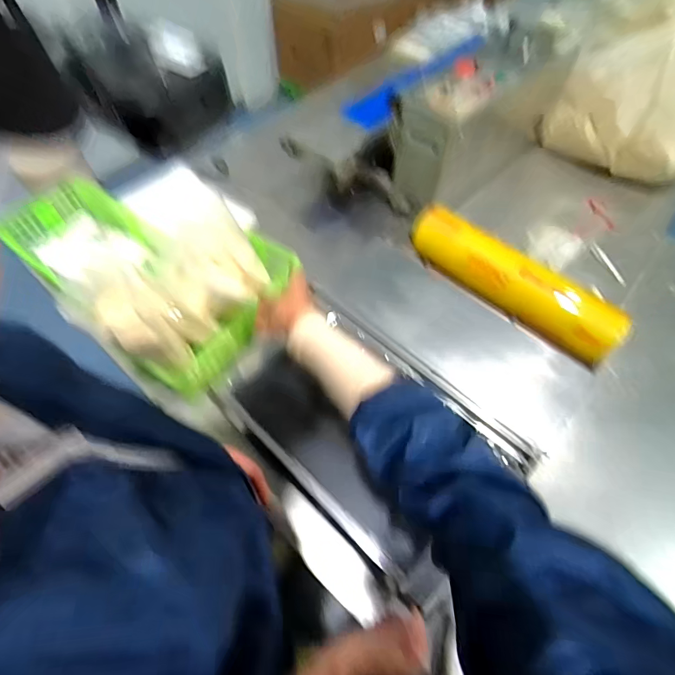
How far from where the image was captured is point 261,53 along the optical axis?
2335 millimetres

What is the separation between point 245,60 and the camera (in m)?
2.351

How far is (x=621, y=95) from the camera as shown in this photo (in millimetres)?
1033

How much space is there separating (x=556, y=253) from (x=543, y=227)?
0.068 meters

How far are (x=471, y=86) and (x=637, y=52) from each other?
0.539m

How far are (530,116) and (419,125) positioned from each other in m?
0.397

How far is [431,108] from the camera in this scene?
0.799m

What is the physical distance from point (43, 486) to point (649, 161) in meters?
1.338

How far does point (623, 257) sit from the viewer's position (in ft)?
3.329

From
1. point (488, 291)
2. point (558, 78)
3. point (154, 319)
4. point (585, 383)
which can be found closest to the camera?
point (154, 319)

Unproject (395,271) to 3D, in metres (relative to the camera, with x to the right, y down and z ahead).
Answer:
(0.107, -0.121, 0.750)

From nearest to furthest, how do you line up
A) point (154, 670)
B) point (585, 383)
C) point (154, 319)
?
1. point (154, 670)
2. point (154, 319)
3. point (585, 383)

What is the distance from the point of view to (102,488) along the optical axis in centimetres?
23.3

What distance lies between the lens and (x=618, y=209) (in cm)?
112.0

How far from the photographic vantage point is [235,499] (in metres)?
0.312

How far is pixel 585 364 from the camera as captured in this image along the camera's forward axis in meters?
0.689

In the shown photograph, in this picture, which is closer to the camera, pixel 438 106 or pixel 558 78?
pixel 438 106

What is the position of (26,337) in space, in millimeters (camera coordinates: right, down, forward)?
(-239, 0, 314)

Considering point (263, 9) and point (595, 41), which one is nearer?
point (595, 41)

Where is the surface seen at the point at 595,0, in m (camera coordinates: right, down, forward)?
(0.656, -0.858, 1.037)

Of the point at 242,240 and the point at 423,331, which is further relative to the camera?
the point at 242,240

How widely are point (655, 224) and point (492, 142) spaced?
477 mm

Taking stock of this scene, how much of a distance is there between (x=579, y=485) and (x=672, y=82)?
3.796ft
